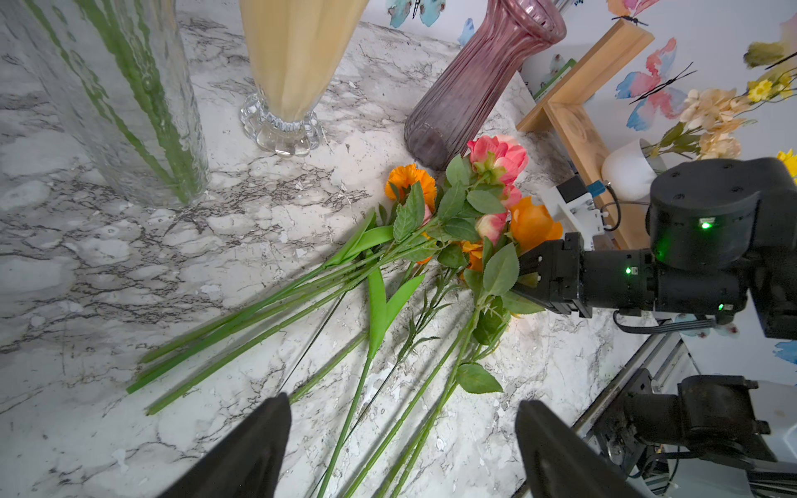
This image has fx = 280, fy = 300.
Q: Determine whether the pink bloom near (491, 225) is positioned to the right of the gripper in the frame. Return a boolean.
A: true
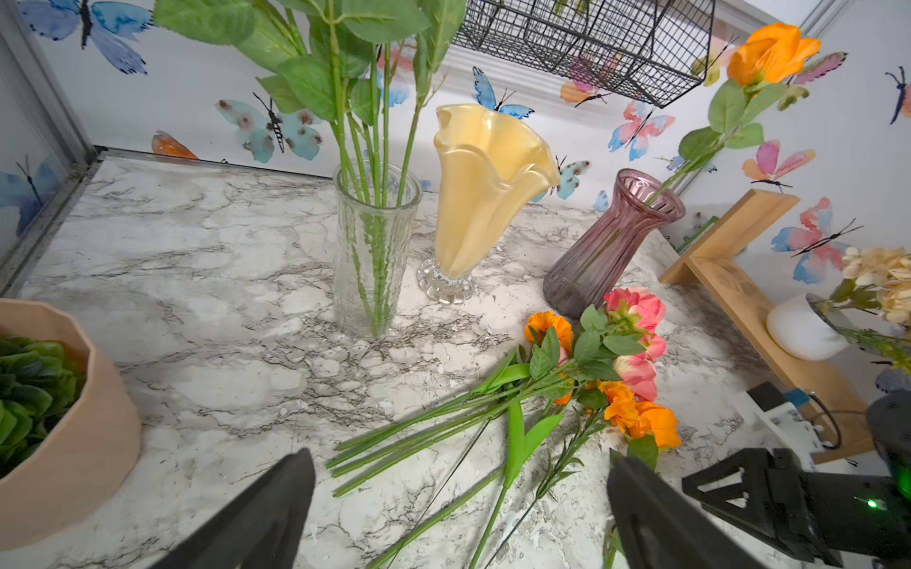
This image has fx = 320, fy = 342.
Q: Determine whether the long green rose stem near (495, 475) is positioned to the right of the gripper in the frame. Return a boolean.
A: true
